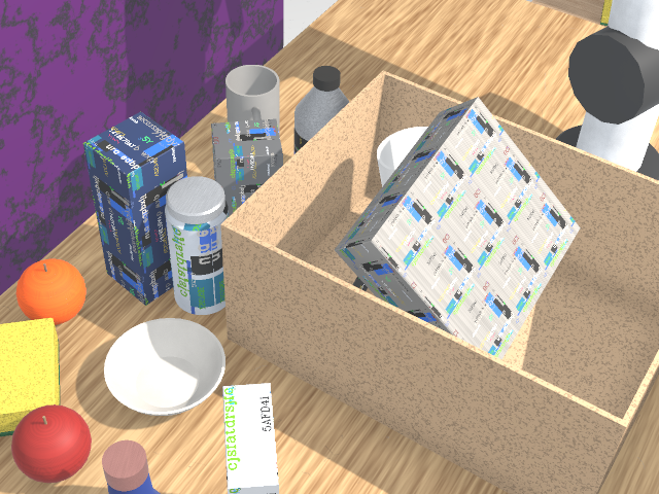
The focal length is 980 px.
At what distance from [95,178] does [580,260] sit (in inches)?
21.09

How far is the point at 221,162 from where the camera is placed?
3.487 feet

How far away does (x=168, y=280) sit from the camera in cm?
107.2

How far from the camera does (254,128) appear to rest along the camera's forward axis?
1.098 meters

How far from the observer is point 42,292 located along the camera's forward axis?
39.28 inches

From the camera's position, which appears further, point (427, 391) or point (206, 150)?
point (206, 150)

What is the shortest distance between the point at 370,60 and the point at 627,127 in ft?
1.355

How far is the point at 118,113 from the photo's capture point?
4.921 ft

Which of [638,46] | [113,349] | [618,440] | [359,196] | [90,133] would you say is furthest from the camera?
[90,133]

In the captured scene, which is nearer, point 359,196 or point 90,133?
point 359,196

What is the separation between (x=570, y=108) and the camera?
52.79 inches

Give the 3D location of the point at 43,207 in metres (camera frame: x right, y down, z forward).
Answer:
(-0.417, -0.058, 1.430)

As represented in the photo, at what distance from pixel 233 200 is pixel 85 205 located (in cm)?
49.5

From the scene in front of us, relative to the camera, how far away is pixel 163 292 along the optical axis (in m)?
1.077

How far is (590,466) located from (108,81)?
928 millimetres

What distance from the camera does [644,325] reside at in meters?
1.070

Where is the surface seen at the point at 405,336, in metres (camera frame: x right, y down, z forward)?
(0.067, 0.078, 0.864)
